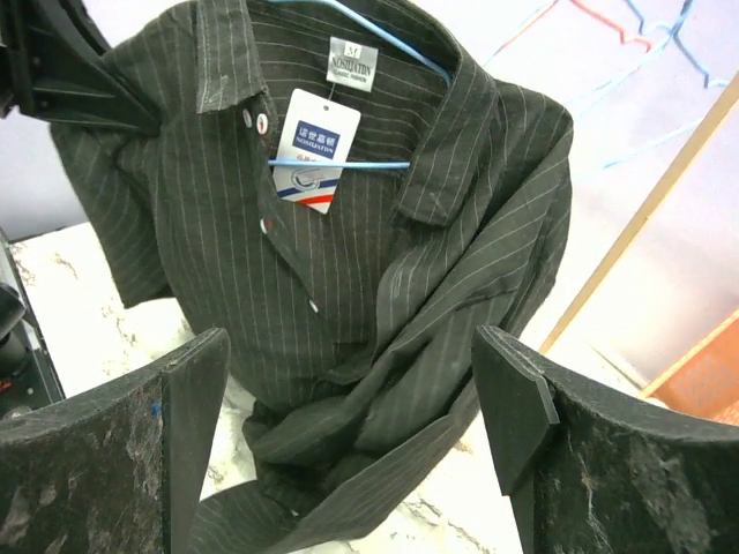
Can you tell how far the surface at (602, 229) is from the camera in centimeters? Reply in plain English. Somewhere near 71.7 cm.
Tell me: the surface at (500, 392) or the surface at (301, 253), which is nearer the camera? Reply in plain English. That's the surface at (500, 392).
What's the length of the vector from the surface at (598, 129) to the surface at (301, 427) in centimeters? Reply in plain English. Just about 58.6 cm.
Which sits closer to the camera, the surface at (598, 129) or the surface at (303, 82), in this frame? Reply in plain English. the surface at (303, 82)
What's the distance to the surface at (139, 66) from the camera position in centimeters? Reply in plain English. Roughly 30.8 cm.
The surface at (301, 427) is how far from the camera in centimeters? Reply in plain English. Maybe 41.9 cm.
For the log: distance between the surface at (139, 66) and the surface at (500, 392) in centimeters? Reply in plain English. Roughly 32.2 cm in a straight line.
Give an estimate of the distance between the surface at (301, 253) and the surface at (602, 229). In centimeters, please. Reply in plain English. About 55.7 cm, straight-line.
